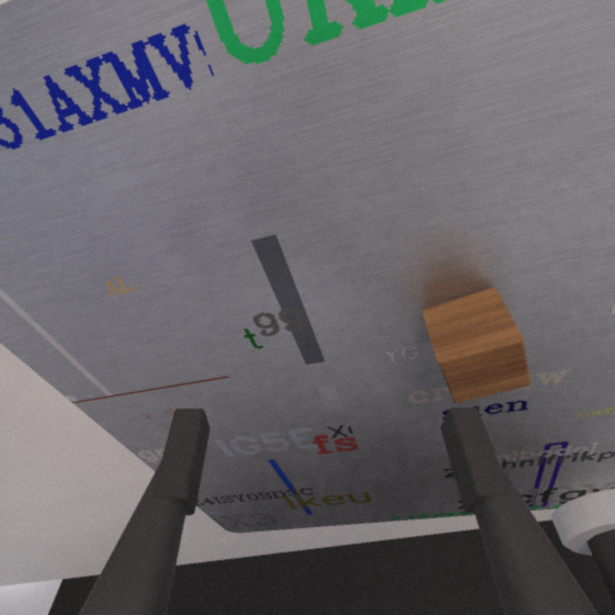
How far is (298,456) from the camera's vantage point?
0.822 feet

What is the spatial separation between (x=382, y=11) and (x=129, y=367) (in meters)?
0.179

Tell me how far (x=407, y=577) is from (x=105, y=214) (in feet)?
2.019

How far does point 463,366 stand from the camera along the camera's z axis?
140 mm

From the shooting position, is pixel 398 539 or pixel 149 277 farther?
pixel 398 539

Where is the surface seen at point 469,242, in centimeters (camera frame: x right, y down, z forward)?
(5.9, -2.4, 13.8)

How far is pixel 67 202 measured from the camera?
0.131 metres

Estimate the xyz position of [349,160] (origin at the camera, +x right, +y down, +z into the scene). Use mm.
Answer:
(13, -46, 120)

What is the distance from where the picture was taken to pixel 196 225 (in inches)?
5.37

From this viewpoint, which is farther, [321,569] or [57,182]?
[321,569]

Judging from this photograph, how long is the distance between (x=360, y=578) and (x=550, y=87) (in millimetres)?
647

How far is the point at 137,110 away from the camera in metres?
0.111

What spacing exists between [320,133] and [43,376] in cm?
18.7

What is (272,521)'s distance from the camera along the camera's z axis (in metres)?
0.331

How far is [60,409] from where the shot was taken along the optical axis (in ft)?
0.719

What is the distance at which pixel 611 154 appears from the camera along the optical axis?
0.117m

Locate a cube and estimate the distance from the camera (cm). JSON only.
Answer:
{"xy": [477, 346], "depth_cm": 13.6}

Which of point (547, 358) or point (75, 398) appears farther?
point (75, 398)
